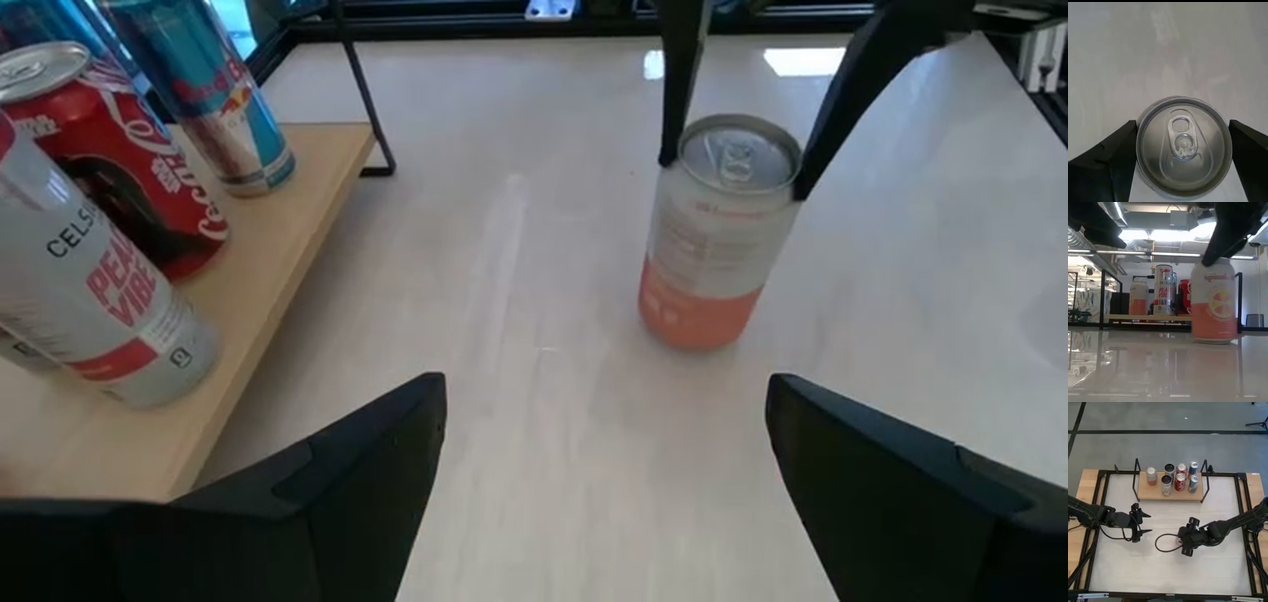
distance from fingertips to the pink can at (710, 236):
15.4 centimeters
